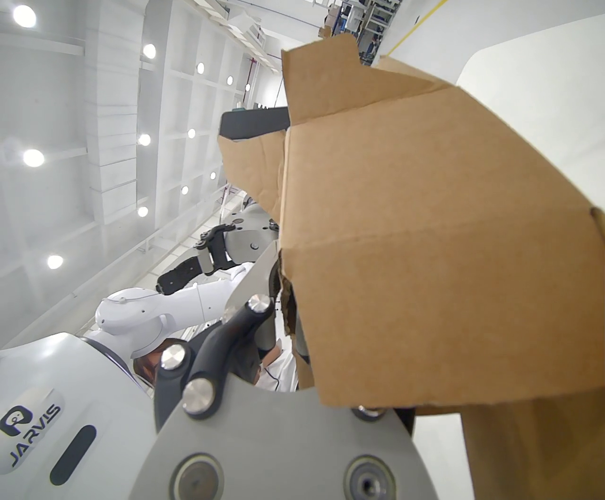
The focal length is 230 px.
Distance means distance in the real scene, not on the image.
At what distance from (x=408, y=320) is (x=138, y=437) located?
1.450ft

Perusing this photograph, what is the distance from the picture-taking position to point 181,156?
16.887 ft

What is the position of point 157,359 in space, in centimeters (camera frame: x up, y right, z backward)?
(-46.1, -52.8, -79.9)

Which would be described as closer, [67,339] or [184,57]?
[67,339]

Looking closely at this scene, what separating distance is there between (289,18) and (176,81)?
103.99 inches

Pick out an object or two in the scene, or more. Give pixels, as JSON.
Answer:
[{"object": "carton", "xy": [425, 265]}]

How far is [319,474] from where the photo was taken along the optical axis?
0.04 meters

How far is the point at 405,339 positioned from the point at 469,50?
2225mm

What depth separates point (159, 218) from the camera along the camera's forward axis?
5280 mm

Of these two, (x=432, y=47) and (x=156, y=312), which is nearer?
(x=156, y=312)

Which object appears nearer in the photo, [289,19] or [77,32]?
[77,32]

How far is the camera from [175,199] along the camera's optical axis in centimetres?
547.8

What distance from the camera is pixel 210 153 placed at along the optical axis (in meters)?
5.99

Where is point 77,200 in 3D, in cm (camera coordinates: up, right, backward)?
(61.9, -384.1, -366.2)

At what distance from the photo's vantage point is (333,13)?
13.301ft

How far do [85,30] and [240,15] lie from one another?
2.67 metres

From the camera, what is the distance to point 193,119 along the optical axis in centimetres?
504.4

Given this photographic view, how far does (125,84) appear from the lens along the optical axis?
3.60m
